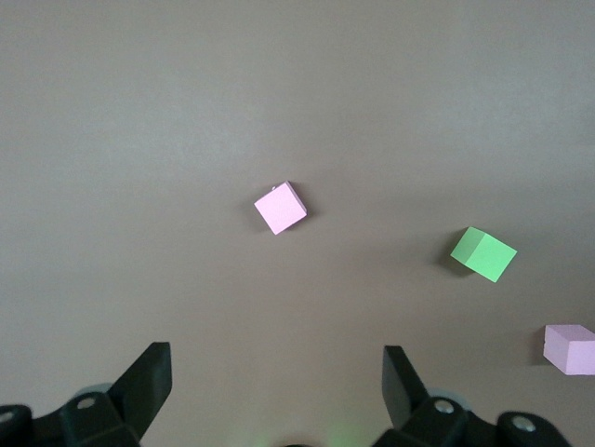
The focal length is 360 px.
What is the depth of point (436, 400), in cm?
10.9
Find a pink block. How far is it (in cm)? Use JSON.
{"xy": [281, 208], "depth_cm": 55.9}
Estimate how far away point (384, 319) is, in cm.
65.5
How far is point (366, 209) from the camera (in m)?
0.619
